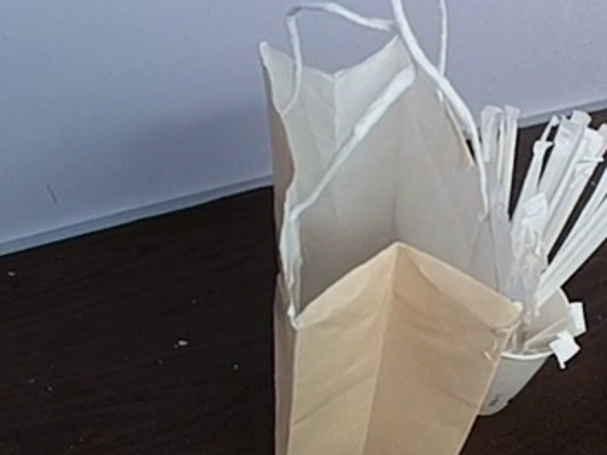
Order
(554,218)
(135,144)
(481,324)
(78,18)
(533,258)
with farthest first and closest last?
1. (135,144)
2. (78,18)
3. (554,218)
4. (533,258)
5. (481,324)

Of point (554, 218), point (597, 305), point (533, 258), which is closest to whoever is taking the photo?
point (533, 258)

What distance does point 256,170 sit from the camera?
680mm

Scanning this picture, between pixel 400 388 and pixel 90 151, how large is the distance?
17.17 inches

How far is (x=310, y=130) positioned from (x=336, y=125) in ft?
0.112

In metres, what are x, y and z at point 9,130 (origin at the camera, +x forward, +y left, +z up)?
(0.529, 0.295, 0.099)

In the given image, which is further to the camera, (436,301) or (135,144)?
(135,144)

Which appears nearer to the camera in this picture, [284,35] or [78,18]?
[78,18]

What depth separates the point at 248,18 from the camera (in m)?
0.551

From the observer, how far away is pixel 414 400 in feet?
0.922

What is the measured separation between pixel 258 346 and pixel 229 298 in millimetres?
63

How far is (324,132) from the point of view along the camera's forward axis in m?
0.333

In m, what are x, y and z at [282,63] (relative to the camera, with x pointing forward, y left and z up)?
(0.324, 0.011, 0.094)

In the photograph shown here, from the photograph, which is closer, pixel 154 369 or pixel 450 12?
pixel 154 369

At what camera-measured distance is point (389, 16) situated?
0.609m

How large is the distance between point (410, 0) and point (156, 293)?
1.358 feet

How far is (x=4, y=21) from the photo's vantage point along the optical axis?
0.458 m

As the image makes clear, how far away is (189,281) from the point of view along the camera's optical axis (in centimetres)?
56.3

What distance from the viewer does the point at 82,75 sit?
0.524m

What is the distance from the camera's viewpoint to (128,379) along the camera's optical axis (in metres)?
0.480

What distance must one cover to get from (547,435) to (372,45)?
17.23 inches

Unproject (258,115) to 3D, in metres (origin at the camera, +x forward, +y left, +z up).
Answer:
(0.633, 0.049, 0.124)

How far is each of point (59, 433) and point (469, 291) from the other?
377mm
